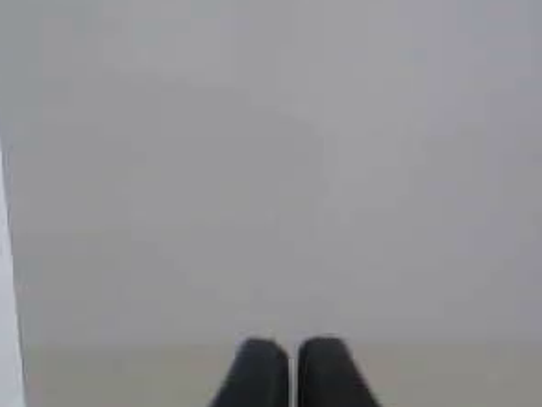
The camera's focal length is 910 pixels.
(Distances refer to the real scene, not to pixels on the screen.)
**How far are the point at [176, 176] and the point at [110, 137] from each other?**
0.056 m

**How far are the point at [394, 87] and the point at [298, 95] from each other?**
0.070 m

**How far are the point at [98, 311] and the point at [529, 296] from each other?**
0.333 m

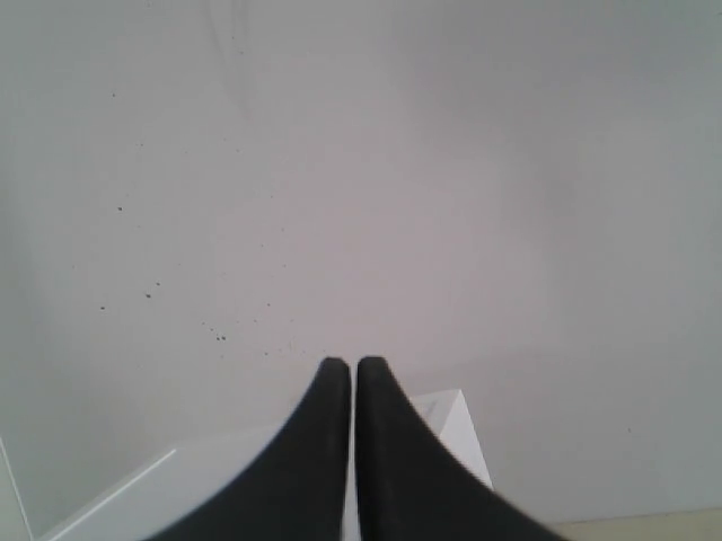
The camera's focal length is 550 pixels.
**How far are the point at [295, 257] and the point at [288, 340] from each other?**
0.120 m

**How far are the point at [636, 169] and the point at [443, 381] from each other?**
0.333 m

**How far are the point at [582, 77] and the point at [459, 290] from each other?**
0.274 m

